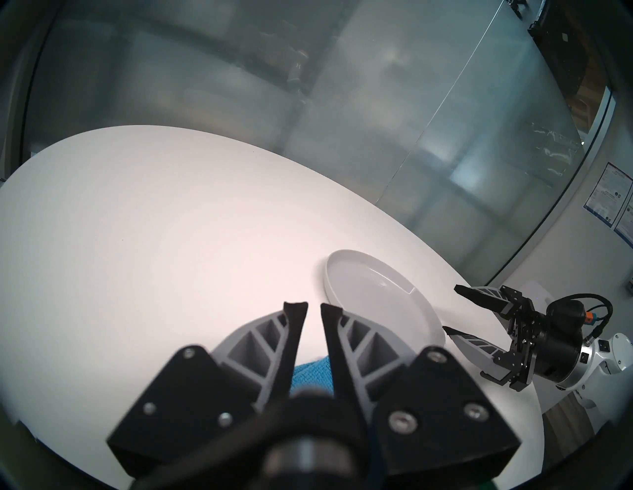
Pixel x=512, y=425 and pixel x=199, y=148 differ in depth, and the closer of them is pixel x=512, y=425.
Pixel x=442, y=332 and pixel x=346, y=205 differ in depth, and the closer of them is pixel x=442, y=332.
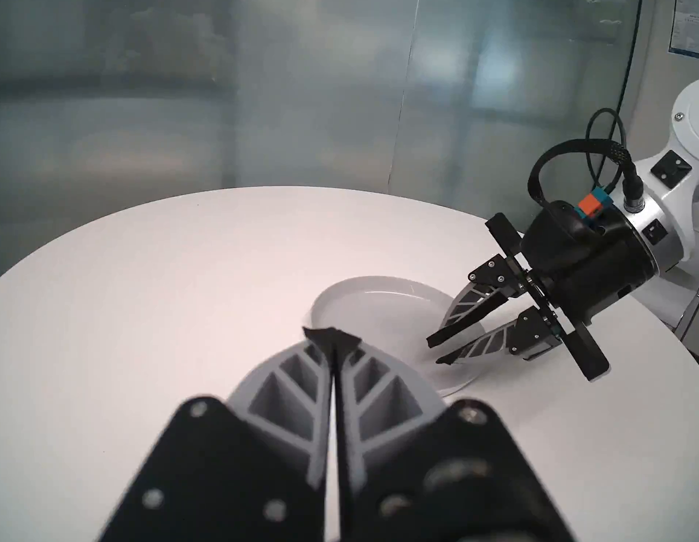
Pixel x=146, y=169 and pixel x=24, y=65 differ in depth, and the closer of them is pixel x=24, y=65.
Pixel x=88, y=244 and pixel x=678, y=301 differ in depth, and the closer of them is pixel x=88, y=244.
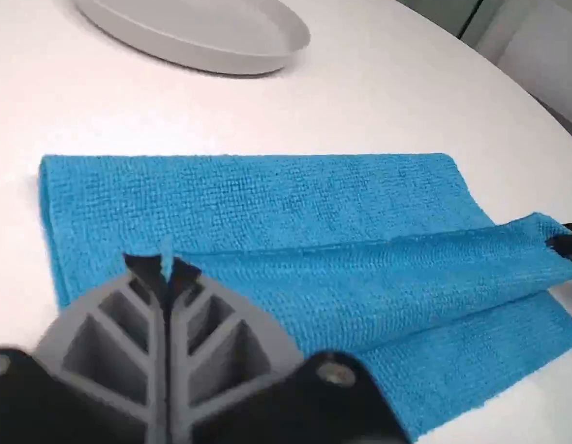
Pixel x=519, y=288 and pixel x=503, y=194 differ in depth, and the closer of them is pixel x=519, y=288.
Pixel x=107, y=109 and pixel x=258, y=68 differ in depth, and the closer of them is pixel x=107, y=109.
